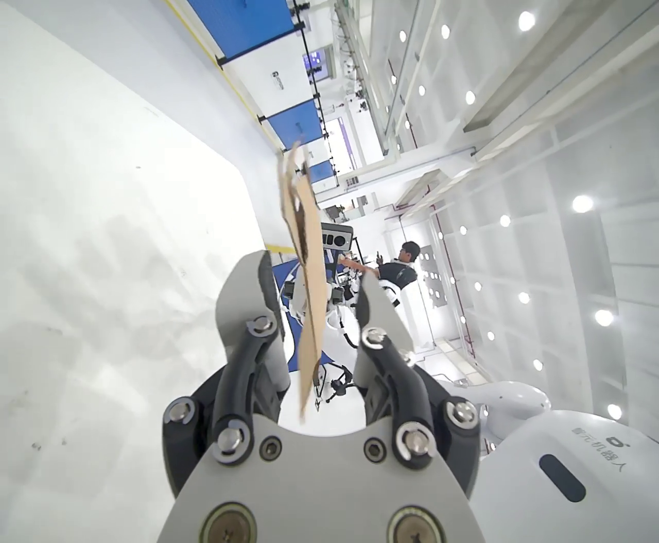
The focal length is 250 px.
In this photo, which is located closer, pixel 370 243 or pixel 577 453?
pixel 577 453

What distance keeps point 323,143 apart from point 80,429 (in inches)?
220.99

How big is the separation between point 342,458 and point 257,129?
15.089ft

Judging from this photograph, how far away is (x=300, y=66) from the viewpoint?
10.815 feet

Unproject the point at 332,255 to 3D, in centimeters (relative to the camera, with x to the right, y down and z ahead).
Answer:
(1.9, -3.8, 40.5)

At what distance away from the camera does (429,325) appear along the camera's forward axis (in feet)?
24.109

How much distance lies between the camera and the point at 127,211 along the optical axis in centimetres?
31.5

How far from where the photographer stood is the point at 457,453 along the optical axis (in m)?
0.061

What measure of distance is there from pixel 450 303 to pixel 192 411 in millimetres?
8247

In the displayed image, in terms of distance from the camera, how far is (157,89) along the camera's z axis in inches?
63.04

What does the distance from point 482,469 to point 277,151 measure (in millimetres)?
5357

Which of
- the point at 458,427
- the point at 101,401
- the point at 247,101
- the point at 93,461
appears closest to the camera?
the point at 458,427

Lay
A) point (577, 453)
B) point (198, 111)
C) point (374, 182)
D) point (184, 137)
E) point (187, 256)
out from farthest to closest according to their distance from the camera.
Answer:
point (374, 182) → point (198, 111) → point (184, 137) → point (187, 256) → point (577, 453)

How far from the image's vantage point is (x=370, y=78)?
6.172 metres

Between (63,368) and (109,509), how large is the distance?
131 mm

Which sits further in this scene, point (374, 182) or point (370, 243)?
point (370, 243)

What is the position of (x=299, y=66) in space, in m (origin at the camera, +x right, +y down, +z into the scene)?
(-0.296, -2.949, 3.286)

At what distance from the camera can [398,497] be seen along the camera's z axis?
0.050 m

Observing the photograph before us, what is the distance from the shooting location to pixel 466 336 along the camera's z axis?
722.9 cm

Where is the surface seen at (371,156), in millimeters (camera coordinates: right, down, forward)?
(1428, -3455, 6846)

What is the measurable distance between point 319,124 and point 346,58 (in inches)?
127.59

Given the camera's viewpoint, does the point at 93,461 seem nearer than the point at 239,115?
Yes

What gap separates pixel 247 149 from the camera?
313.7 centimetres
